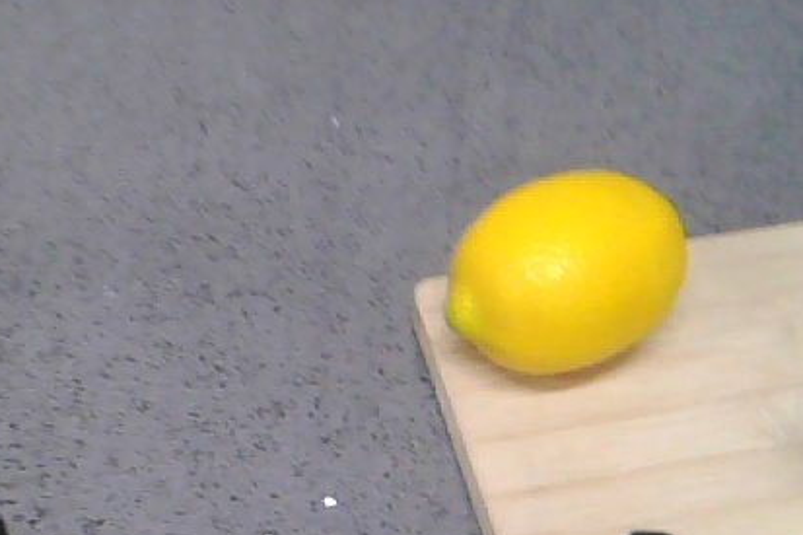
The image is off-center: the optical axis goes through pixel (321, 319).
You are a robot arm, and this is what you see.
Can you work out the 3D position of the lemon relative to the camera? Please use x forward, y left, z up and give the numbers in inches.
(11.7, -3.0, 0.6)
